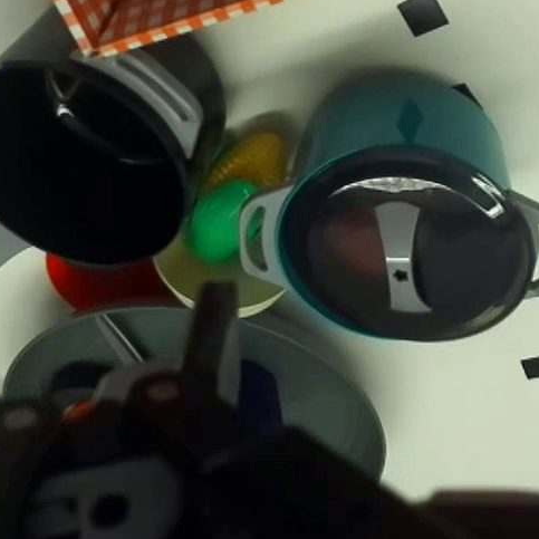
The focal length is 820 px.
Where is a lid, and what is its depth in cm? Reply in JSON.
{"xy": [404, 232], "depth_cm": 35.3}
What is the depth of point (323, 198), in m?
0.362
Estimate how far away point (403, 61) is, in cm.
41.0
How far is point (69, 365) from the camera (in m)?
0.538
